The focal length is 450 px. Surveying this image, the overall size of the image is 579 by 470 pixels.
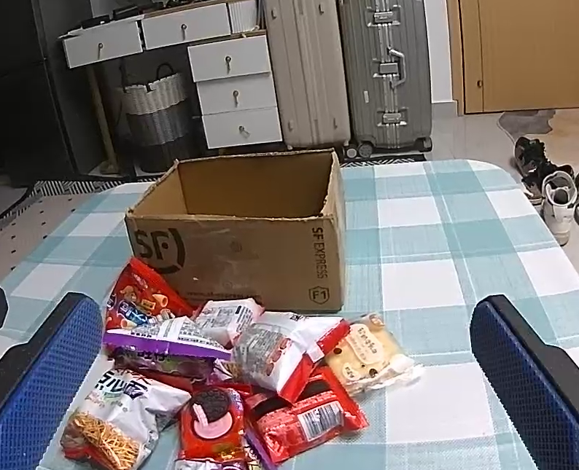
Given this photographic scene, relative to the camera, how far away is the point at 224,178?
1.979 feet

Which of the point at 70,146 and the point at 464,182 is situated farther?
the point at 70,146

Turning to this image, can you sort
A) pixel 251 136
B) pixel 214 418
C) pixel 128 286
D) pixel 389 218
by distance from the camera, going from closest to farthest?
pixel 214 418, pixel 128 286, pixel 389 218, pixel 251 136

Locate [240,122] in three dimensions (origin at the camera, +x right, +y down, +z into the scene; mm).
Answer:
(-255, -582, 2253)

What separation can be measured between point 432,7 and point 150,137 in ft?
5.68

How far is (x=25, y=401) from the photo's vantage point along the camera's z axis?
2.84 inches

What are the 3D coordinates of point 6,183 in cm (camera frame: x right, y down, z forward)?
(-189.5, -28.4, 254.7)

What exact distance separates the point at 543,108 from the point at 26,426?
2.88m

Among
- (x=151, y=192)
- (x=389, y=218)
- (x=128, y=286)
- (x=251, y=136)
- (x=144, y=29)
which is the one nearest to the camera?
(x=128, y=286)

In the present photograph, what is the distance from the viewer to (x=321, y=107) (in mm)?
2159

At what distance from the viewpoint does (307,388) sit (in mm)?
336

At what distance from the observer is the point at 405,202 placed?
64.6 centimetres

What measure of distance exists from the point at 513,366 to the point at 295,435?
0.833ft

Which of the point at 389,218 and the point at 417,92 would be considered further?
the point at 417,92

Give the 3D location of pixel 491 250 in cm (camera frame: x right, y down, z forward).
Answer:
(24.6, 2.4, 50.7)

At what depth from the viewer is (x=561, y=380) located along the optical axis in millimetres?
73

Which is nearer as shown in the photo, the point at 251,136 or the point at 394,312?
the point at 394,312

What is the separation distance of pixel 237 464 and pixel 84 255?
0.46m

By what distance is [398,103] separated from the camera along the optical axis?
206.5 cm

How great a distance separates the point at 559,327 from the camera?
0.37 metres

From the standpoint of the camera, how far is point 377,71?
2008 millimetres

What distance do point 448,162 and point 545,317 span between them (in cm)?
42.5

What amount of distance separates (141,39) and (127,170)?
2.457 ft
